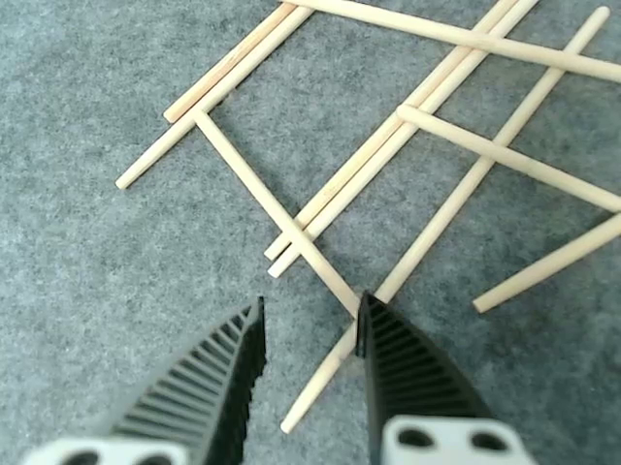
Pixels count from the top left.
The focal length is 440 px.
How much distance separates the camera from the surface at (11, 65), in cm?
20.4
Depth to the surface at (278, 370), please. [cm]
16.0
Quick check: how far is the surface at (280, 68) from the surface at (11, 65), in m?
0.129
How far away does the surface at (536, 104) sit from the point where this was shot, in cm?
16.4
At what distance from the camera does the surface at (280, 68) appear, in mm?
184
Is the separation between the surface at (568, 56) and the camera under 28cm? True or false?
True
